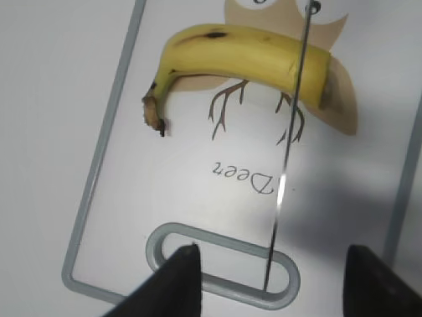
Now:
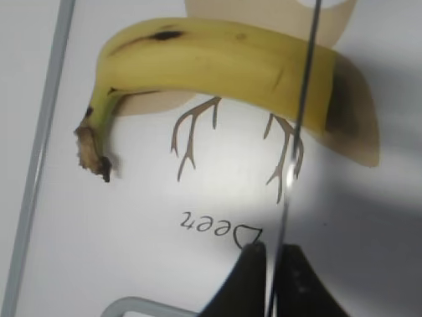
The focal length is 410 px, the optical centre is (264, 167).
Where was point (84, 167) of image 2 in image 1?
[148, 124]
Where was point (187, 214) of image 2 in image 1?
[218, 164]
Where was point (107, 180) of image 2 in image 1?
[163, 135]
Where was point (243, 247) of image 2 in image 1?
[256, 189]
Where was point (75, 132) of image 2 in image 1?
[143, 99]
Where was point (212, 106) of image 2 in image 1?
[240, 88]
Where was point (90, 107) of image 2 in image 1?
[155, 83]
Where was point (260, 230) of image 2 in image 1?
[271, 177]
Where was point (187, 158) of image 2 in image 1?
[220, 124]
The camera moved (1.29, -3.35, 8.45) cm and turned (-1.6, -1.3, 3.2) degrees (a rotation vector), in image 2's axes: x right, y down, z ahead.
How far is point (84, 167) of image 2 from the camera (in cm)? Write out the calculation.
Match in image 1: (148, 124)
Lens distortion: small
Corrected for the turn = (148, 124) rotated by (1.6, 1.3, -3.2) degrees = (155, 119)
Disparity in x = 155 - 84 = 71 px
Pixels from centre = 155 - 264 = -109 px
Depth = (focal length * move right - pixels from centre * move ahead) / disparity = (410 * 1.29 - (-109) * 8.45) / 71 = (528.9 - (-921.05)) / 71 = 1449.95 / 71 = 20.4 cm
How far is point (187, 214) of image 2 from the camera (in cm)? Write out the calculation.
Match in image 1: (218, 164)
Lens distortion: small
Corrected for the turn = (218, 164) rotated by (1.6, 1.3, -3.2) degrees = (227, 155)
Disparity in y = 155 - 214 = -59 px
Pixels from centre = 155 - 167 = -12 px
Depth = (focal length * move down - pixels from centre * move ahead) / disparity = (410 * (-3.35) - (-12) * 8.45) / (-59) = (-1373.5 - (-101.4)) / (-59) = -1272.1 / (-59) = 21.6 cm
